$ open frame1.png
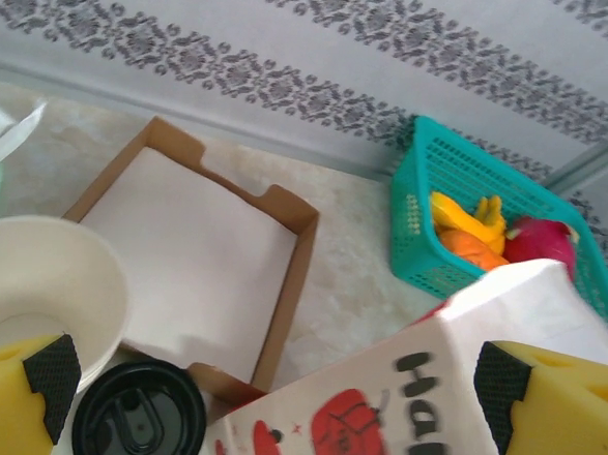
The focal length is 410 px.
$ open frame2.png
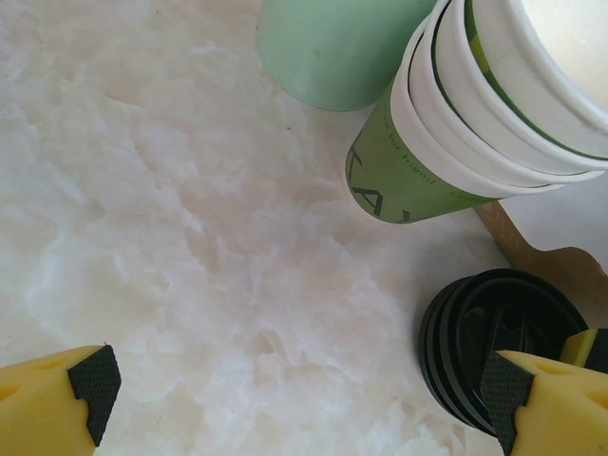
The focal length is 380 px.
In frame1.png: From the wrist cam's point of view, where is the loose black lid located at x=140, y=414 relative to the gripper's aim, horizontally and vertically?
10.0cm to the left, 19.5cm down
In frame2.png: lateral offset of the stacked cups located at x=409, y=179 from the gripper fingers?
4.9cm to the right
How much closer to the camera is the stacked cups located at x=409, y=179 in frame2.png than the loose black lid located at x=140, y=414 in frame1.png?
12.9cm
